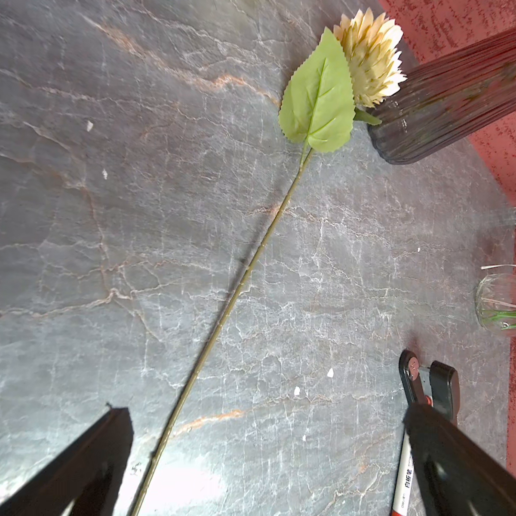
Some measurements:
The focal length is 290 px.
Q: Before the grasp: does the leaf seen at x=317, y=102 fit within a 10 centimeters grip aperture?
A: Yep
